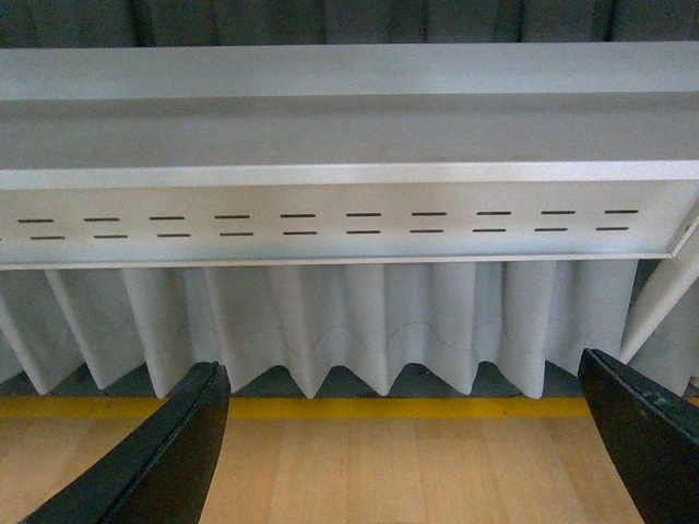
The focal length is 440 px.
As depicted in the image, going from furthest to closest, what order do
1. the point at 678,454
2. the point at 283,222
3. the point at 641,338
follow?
the point at 641,338 → the point at 283,222 → the point at 678,454

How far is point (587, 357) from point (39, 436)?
3.047 ft

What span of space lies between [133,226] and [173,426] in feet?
1.80

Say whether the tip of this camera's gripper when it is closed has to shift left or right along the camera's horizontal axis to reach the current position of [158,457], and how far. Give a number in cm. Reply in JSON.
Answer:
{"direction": "left", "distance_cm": 4.0}

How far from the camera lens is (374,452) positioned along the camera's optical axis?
72.4 cm

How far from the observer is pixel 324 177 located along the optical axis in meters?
0.43

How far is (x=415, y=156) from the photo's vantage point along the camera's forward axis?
42.7 cm

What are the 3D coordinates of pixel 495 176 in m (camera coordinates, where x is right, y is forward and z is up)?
(0.143, 0.428, 0.090)

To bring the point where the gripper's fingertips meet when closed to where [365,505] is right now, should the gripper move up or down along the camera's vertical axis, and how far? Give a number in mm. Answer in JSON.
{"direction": "down", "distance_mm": 336}

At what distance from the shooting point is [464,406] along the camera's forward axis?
0.80 meters

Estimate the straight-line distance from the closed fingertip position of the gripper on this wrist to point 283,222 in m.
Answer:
0.48

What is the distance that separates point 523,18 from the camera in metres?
0.52

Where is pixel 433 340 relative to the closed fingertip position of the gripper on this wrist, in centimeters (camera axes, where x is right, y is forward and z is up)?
(13.5, 64.9, -10.3)

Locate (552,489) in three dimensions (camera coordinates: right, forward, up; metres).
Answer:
(0.309, 0.659, -0.340)

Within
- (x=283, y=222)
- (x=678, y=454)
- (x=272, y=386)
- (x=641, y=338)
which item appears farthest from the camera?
(x=272, y=386)

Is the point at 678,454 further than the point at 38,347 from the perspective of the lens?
No

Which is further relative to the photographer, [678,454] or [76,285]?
[76,285]

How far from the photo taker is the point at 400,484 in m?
0.68

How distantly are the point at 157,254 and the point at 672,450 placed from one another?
0.62 metres

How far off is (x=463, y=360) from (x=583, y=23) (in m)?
0.48

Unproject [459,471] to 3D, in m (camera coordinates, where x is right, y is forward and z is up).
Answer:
(0.175, 0.692, -0.327)

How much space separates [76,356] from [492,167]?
31.37 inches

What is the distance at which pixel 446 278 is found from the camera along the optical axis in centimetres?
69.7

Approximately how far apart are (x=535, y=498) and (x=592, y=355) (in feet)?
2.26

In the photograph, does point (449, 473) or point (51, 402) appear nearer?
point (449, 473)

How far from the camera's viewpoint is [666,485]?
7.4 centimetres

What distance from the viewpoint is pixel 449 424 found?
76.6cm
